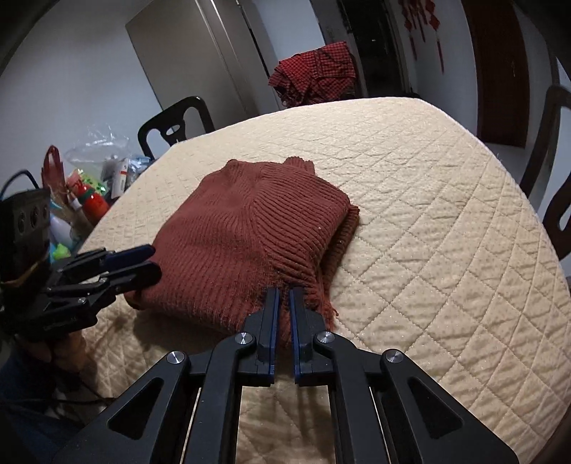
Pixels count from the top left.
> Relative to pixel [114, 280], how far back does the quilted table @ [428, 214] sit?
60 mm
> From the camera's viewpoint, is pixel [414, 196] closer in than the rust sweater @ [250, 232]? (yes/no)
No
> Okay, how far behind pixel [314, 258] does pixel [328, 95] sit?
746 mm
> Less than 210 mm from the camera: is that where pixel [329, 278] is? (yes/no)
Yes
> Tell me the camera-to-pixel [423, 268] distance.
127 mm
